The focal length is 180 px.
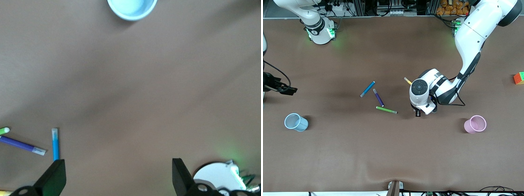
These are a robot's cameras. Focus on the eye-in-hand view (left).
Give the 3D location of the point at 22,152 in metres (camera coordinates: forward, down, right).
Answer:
(0.550, 0.166, -0.328)

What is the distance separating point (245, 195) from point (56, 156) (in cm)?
55.3

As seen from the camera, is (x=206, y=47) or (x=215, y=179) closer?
(x=206, y=47)

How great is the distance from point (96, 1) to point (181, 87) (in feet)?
0.987

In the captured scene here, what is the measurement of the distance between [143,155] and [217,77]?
0.332 meters

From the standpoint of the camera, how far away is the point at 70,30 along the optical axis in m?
0.409

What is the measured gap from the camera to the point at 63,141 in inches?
21.42

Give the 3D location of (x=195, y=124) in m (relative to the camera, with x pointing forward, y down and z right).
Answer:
(0.557, 0.081, 0.202)

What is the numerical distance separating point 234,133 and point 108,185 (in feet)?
1.514

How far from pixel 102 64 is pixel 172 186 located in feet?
1.721

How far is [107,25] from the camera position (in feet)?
1.351

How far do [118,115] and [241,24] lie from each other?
15.31 inches

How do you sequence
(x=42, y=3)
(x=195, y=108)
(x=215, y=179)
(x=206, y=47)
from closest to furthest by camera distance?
(x=42, y=3) < (x=206, y=47) < (x=195, y=108) < (x=215, y=179)

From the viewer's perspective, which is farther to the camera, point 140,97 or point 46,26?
point 140,97

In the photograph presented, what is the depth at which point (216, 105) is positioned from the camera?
53.2 cm

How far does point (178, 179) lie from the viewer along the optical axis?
0.129m

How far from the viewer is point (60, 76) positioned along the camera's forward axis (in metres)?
0.456

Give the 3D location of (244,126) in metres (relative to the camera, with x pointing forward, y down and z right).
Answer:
(0.578, 0.092, 0.365)

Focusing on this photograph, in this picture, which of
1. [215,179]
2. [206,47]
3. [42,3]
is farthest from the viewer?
[215,179]

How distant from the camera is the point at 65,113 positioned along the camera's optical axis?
50.2cm

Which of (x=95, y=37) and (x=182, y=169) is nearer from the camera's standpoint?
(x=182, y=169)

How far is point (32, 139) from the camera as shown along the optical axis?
1.740 ft

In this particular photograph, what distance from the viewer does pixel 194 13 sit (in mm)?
415
